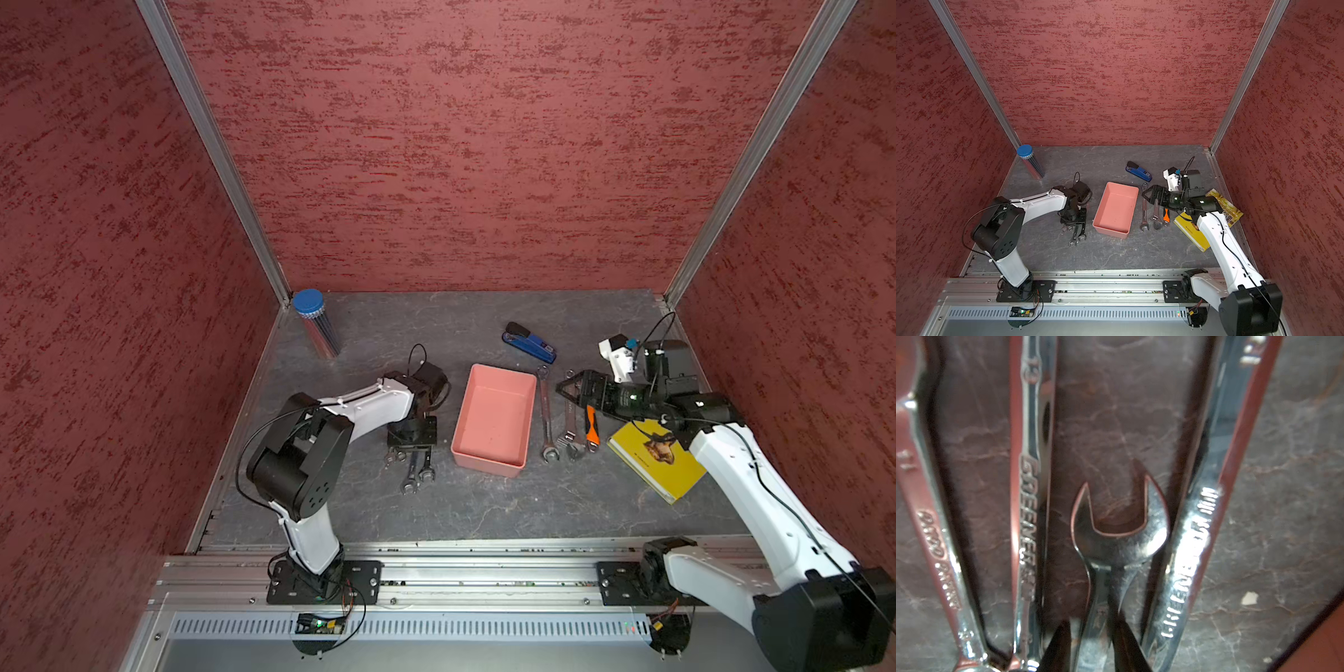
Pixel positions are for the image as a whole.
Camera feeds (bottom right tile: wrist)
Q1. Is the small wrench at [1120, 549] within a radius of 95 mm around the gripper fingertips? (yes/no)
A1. Yes.

